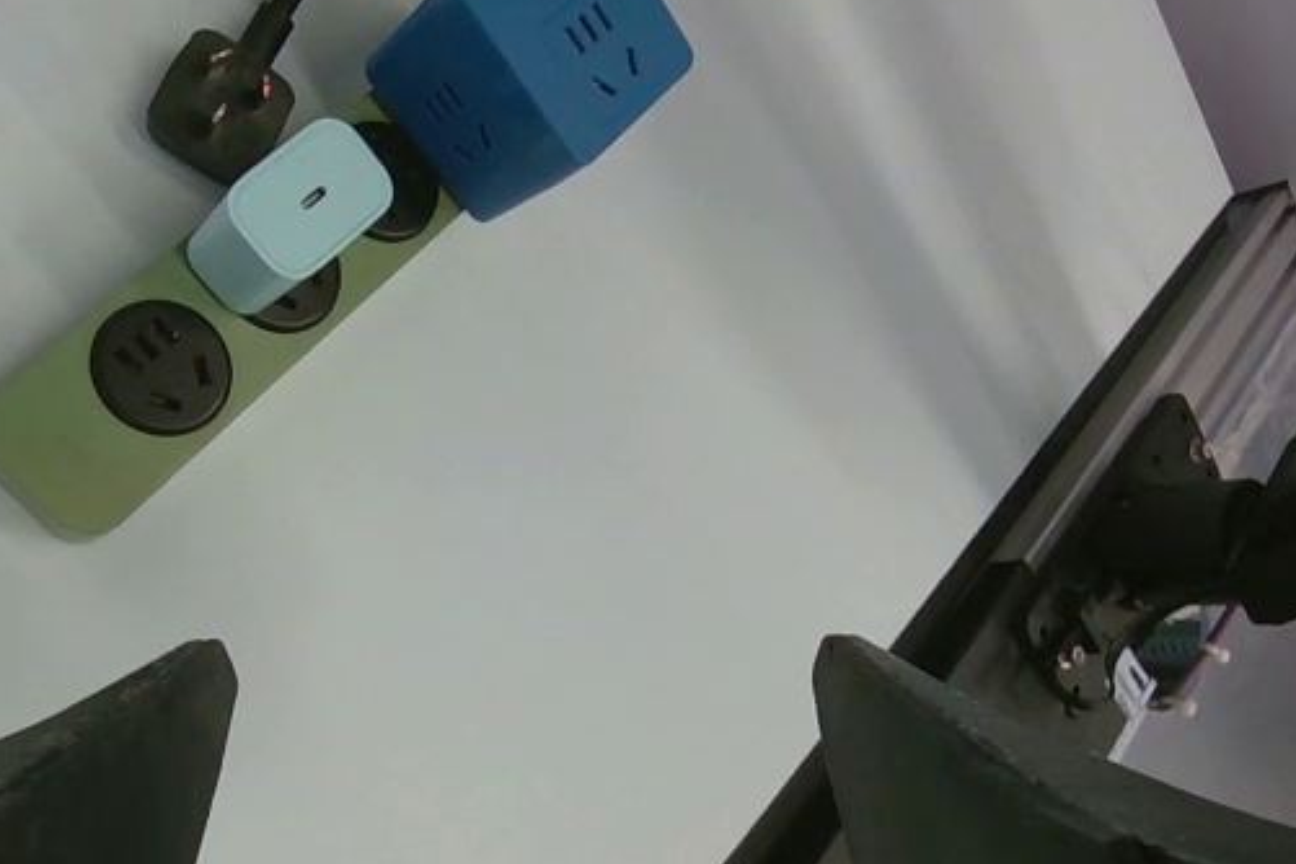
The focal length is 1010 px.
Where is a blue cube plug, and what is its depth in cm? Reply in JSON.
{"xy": [549, 45], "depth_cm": 26.8}
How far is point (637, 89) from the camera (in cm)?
28.3
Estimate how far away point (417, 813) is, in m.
0.337
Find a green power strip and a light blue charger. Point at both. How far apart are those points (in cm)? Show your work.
Green power strip: at (84, 472), depth ≈ 26.3 cm
Light blue charger: at (306, 203), depth ≈ 25.3 cm
Gap across the image ≈ 9.0 cm
Depth gap = 26.3 − 25.3 = 1.0 cm
Distance = √(gap across the image² + depth gap²) = √(9.0² + 1.0²) = 9.1 cm
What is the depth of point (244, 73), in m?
0.294
